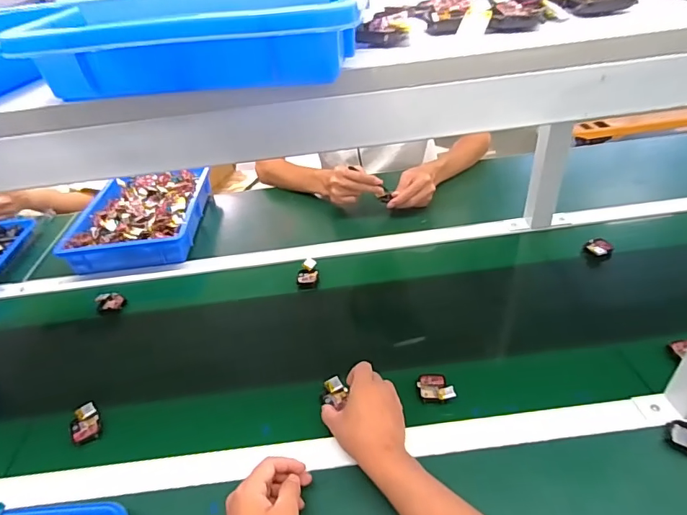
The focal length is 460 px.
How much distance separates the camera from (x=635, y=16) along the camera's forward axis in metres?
0.366

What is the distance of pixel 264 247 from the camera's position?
1.024 meters

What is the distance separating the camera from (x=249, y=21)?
0.270 m

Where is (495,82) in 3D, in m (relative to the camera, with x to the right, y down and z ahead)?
(0.107, -0.122, 0.344)

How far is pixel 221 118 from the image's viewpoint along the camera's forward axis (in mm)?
333

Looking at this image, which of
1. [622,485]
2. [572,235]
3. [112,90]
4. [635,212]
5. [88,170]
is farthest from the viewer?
[572,235]

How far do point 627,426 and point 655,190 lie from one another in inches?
23.43

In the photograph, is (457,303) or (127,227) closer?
(127,227)

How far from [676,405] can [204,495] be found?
553 millimetres

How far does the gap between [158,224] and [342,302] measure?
55.4 centimetres

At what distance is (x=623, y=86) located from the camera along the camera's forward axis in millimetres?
354

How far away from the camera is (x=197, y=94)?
0.322 metres

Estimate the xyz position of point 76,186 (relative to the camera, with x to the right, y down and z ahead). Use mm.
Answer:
(-678, -173, 1189)

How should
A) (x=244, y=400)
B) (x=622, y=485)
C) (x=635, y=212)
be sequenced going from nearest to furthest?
(x=622, y=485) → (x=244, y=400) → (x=635, y=212)

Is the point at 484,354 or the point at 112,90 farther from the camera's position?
the point at 484,354

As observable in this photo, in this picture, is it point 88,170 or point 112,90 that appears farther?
point 88,170

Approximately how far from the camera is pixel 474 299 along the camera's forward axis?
1.191 m

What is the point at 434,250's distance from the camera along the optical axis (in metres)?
1.232

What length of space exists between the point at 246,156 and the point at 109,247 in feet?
2.039

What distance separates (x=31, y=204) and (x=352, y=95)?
1.038 m

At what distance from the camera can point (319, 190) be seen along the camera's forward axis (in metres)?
1.024

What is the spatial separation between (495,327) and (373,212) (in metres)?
0.447

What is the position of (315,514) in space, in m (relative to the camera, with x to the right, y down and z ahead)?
(-0.030, 0.274, 0.468)
